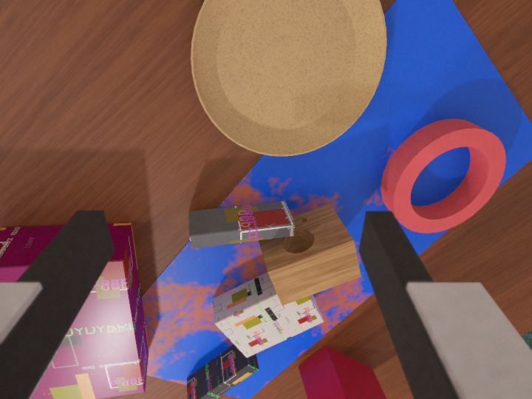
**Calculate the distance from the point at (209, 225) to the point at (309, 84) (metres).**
0.136 m

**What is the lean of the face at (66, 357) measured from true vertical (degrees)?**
90 deg

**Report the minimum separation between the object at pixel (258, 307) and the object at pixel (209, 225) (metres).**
0.061 m

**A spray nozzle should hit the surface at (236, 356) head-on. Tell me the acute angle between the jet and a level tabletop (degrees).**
0 deg

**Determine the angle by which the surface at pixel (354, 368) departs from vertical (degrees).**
0 deg

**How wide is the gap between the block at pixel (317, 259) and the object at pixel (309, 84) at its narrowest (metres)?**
0.068 m

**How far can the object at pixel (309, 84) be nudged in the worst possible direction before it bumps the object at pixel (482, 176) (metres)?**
0.061 m

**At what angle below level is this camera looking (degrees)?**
56 deg

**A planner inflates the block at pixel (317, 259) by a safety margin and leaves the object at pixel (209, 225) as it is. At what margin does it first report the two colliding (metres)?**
0.008 m

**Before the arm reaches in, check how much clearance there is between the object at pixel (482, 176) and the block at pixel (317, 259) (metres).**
0.051 m

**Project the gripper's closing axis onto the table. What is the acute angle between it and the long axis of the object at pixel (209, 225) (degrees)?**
0 deg

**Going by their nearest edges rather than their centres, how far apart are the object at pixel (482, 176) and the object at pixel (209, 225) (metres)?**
0.094 m

